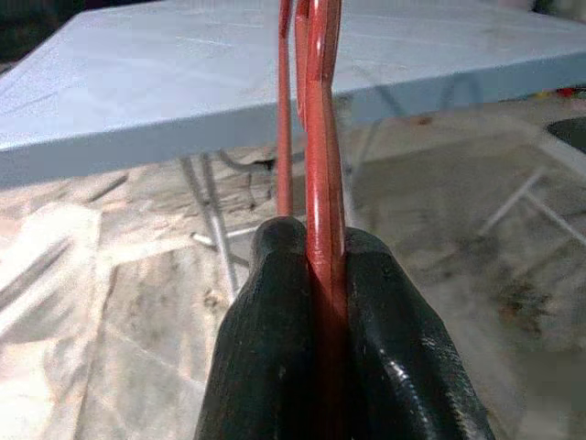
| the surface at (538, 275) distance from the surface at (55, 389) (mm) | 1322 |
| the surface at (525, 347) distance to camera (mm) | 899 |
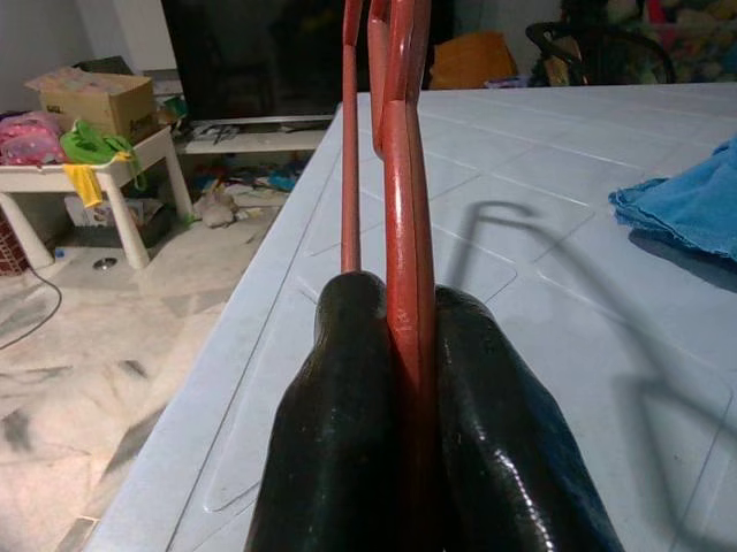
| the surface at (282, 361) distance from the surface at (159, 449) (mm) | 61 |
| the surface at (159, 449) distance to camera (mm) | 177 |
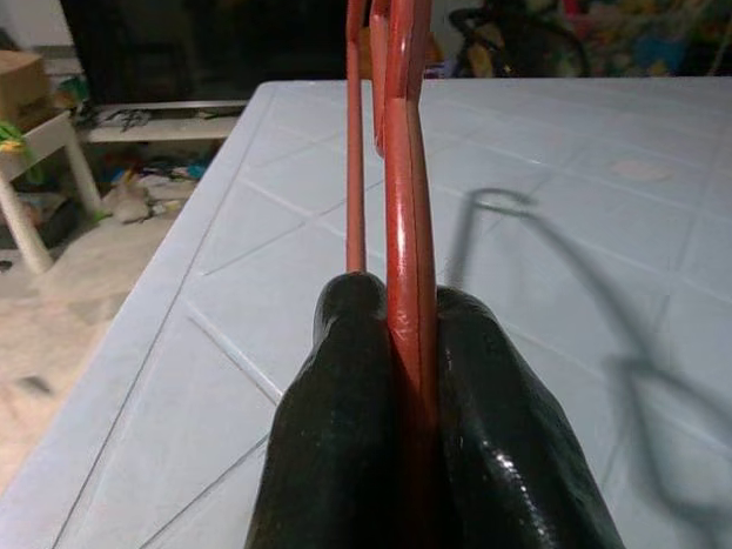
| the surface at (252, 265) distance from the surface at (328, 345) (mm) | 231 |
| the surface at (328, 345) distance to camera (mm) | 68 |
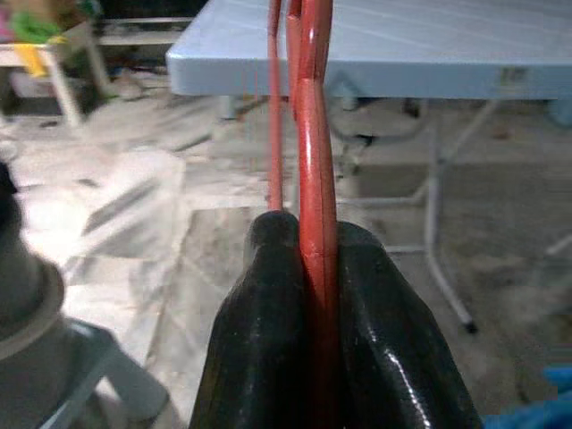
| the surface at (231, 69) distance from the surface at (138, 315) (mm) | 816 |
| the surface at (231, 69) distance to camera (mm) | 378 |
